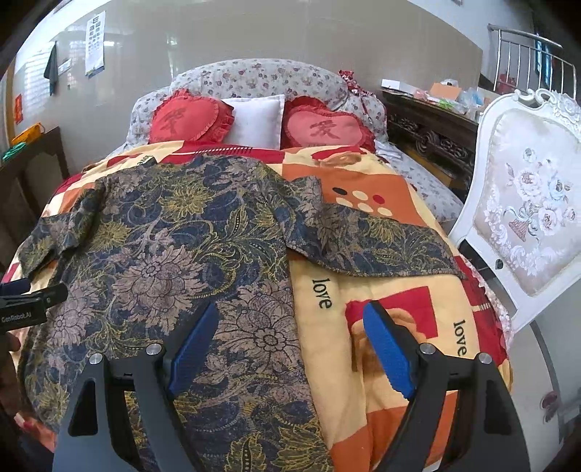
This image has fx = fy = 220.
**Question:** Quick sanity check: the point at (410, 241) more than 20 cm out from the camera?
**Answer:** Yes

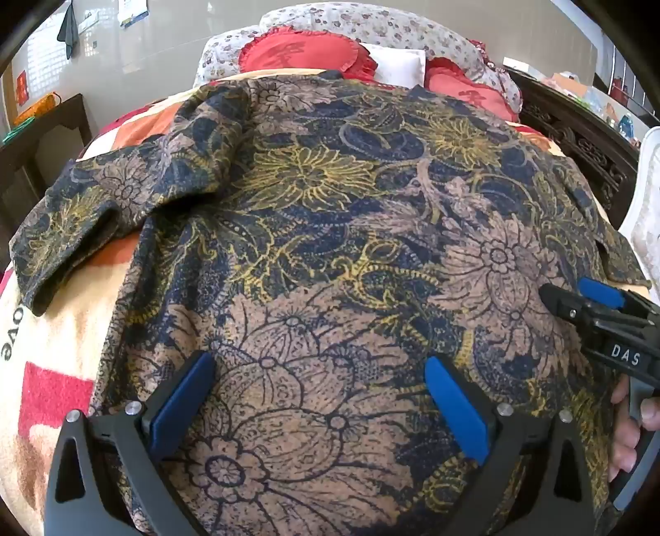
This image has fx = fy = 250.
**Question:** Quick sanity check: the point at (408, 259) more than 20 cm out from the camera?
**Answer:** No

